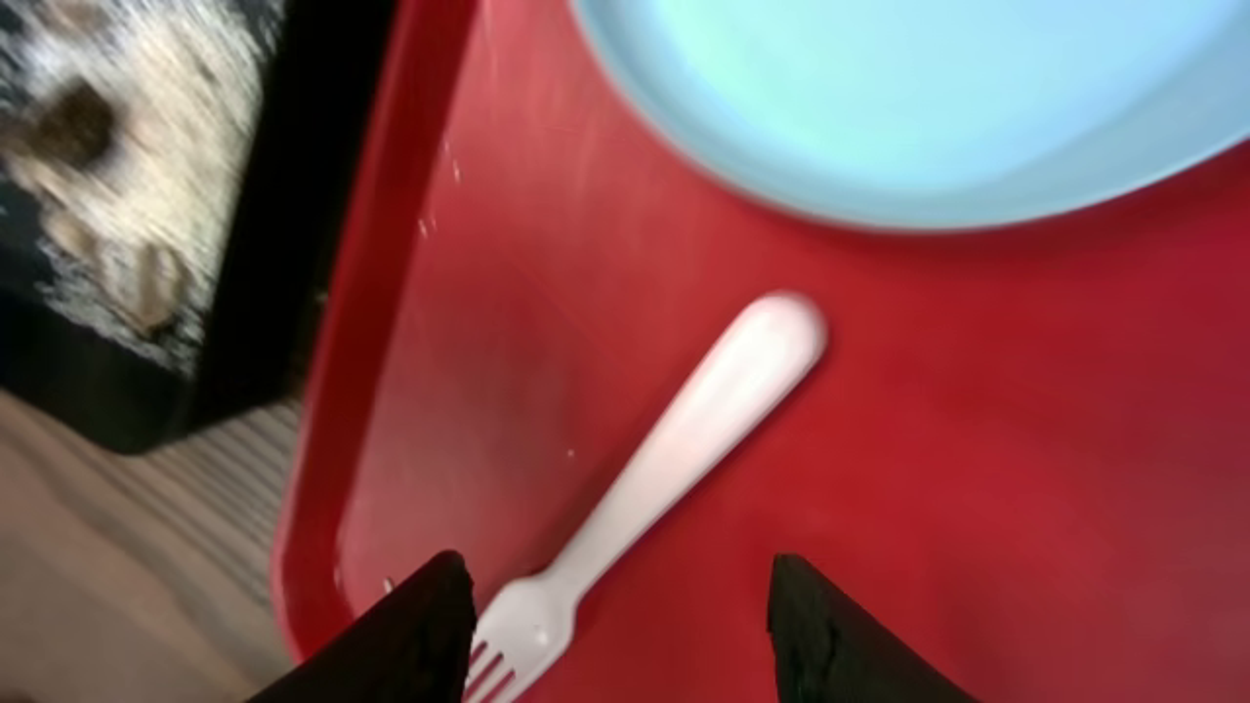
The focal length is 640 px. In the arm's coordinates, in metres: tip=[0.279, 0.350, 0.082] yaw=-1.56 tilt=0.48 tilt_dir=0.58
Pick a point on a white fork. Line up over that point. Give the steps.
White fork: at (665, 459)
Where the gripper would land: (698, 470)
Offset right in the image ≈ -0.009 m
Offset up in the image ≈ 0.003 m
Image right, in the arm's axes = (cos(yaw), sin(yaw)) = (cos(-1.56), sin(-1.56)) = (0.011, -1.000)
Image up, in the arm's axes = (-sin(yaw), cos(yaw)) = (1.000, 0.011)
Move = offset right · image right + offset up · image up = -0.009 · (0.011, -1.000) + 0.003 · (1.000, 0.011) = (0.003, 0.009) m
Target = tip + move = (0.279, 0.350) + (0.003, 0.009) = (0.282, 0.359) m
Distance to move = √(0.003² + 0.009²) = 0.009 m
Lined up to begin with (within 0.02 m)? 0.009 < 0.02, so yes
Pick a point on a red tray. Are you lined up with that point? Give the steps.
Red tray: at (938, 430)
Where the gripper would land: (698, 470)
Offset right in the image ≈ 0.060 m
Offset up in the image ≈ 0.013 m
Image right, in the arm's axes = (cos(yaw), sin(yaw)) = (cos(-1.56), sin(-1.56)) = (0.011, -1.000)
Image up, in the arm's axes = (-sin(yaw), cos(yaw)) = (1.000, 0.011)
Move = offset right · image right + offset up · image up = 0.060 · (0.011, -1.000) + 0.013 · (1.000, 0.011) = (0.014, -0.060) m
Target = tip + move = (0.279, 0.350) + (0.014, -0.060) = (0.293, 0.290) m
Distance to move = √(0.014² + (-0.060)²) = 0.062 m
Lined up (within 0.02 m)? 0.062 ≥ 0.02, so no
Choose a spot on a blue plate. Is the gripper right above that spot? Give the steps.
Blue plate: at (918, 98)
Where the gripper would land: (698, 470)
Offset right in the image ≈ 0.054 m
Offset up in the image ≈ 0.096 m
Image right, in the arm's axes = (cos(yaw), sin(yaw)) = (cos(-1.56), sin(-1.56)) = (0.011, -1.000)
Image up, in the arm's axes = (-sin(yaw), cos(yaw)) = (1.000, 0.011)
Move = offset right · image right + offset up · image up = 0.054 · (0.011, -1.000) + 0.096 · (1.000, 0.011) = (0.097, -0.053) m
Target = tip + move = (0.279, 0.350) + (0.097, -0.053) = (0.376, 0.297) m
Distance to move = √(0.097² + (-0.053)²) = 0.111 m
Lined up (within 0.02 m)? 0.111 ≥ 0.02, so no
